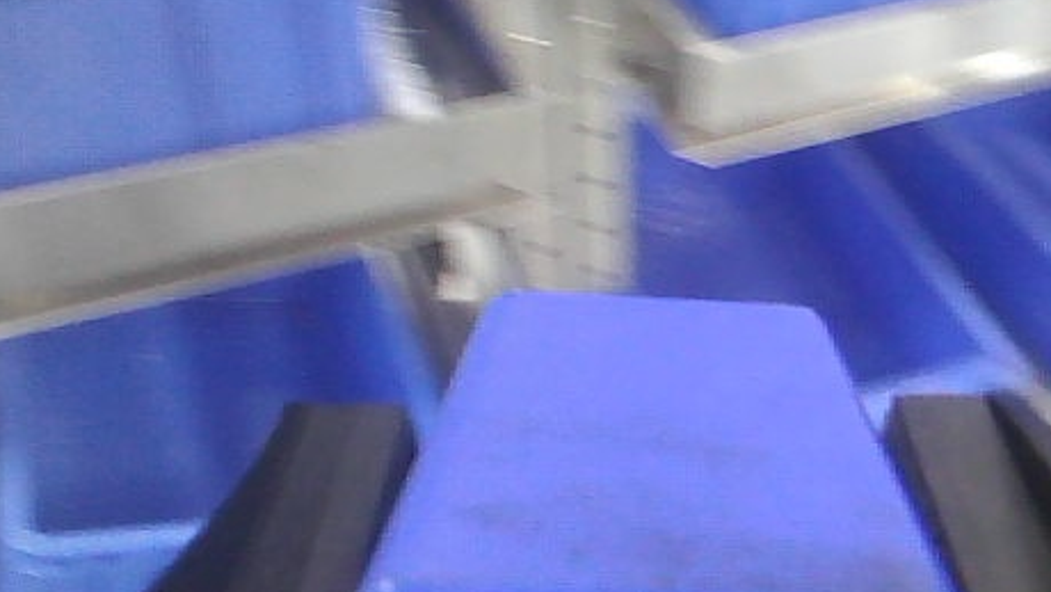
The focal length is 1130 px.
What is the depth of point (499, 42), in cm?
66.8
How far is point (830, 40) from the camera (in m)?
0.915
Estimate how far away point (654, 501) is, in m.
0.093
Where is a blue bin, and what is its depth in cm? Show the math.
Location: (656, 547)
Opposite edges: (391, 524), (917, 524)
Apparent size = 917 - 391 = 526 px
Physical size: about 4.2 cm
Distance from the camera = focal length * physical size / apparent size = 1130 * 4.2 / 526 = 9.0 cm
